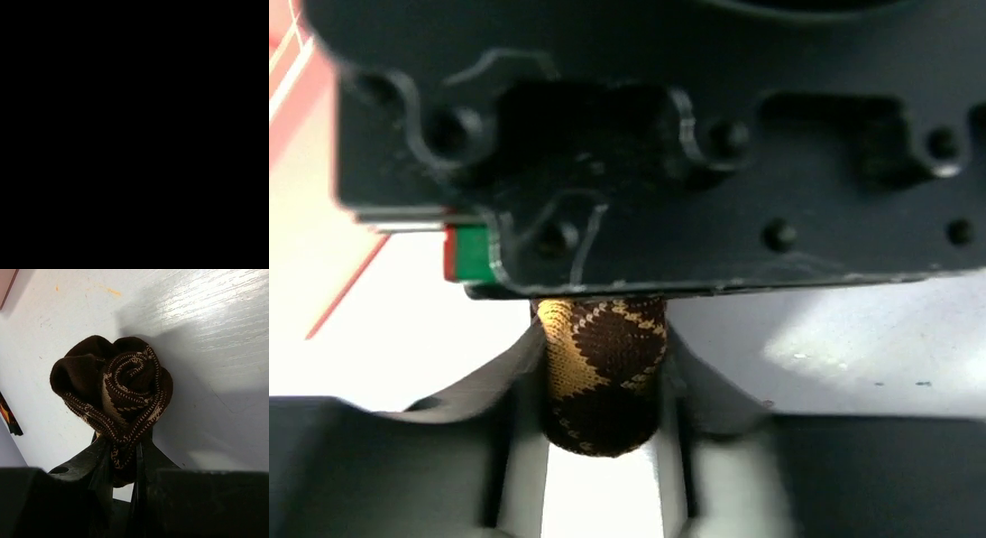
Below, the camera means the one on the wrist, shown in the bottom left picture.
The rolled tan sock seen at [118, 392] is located 0.043 meters from the end effector's fingertips.
